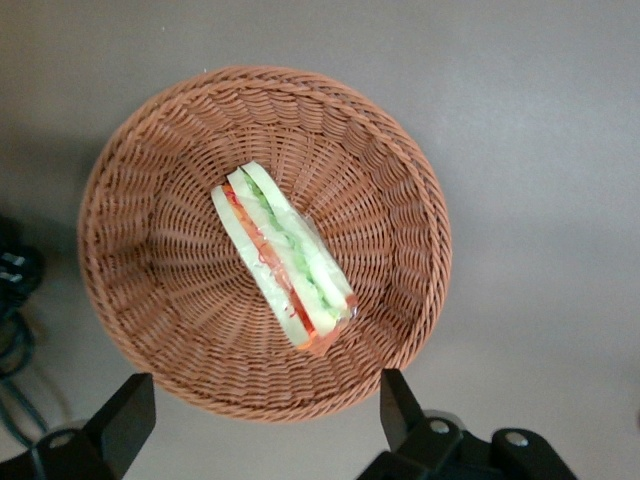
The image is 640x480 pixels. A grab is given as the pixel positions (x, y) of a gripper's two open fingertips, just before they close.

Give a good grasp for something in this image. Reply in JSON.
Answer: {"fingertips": [[258, 294], [327, 239]]}

